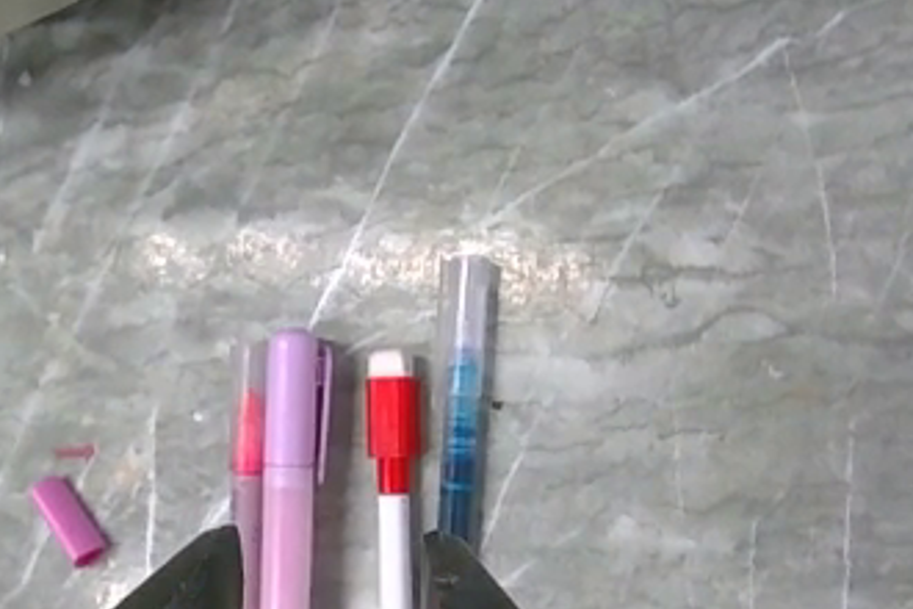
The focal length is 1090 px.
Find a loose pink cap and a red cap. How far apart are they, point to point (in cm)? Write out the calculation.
Loose pink cap: at (70, 519), depth ≈ 35.4 cm
Red cap: at (394, 422), depth ≈ 30.9 cm
Gap across the image ≈ 10.9 cm
Depth gap = 35.4 - 30.9 = 4.5 cm
Distance = sqrt(gap across the image^2 + depth gap^2) = sqrt(10.9^2 + 4.5^2) = 11.8 cm
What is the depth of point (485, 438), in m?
0.311
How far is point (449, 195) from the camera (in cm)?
31.7
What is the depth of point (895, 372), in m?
0.273
